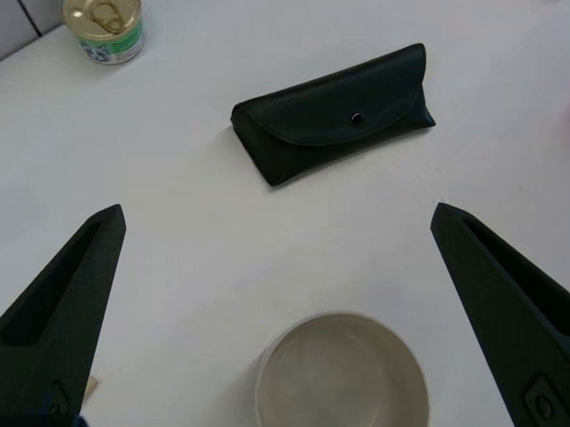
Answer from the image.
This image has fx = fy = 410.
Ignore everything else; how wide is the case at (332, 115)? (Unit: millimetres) 66 millimetres, roughly.
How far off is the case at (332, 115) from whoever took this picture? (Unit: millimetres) About 328 millimetres from the camera.
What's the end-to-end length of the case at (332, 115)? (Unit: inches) I'd guess 6.3 inches.
